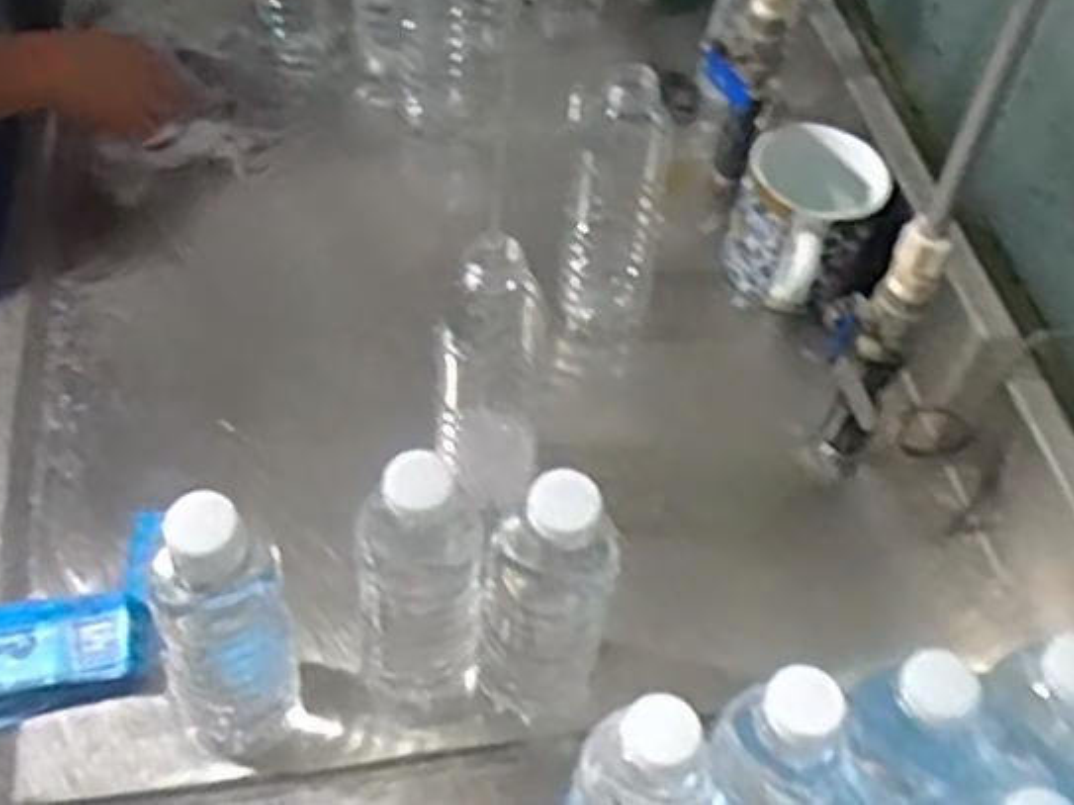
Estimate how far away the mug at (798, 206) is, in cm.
88.8
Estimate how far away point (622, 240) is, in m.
0.824
